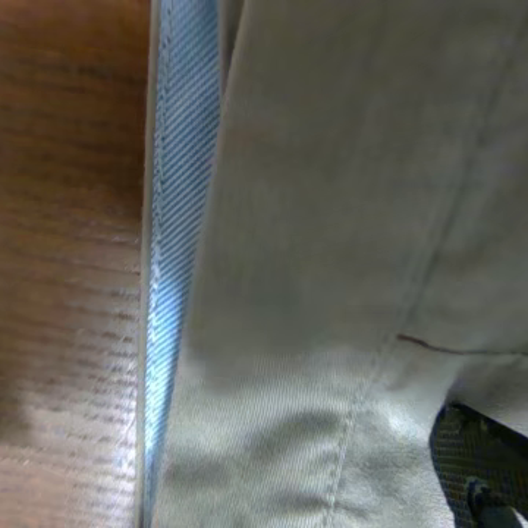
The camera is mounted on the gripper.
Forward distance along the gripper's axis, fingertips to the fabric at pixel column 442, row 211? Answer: Around 11 mm to go.
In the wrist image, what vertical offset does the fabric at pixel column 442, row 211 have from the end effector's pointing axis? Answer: Shift 43 mm up to line up.
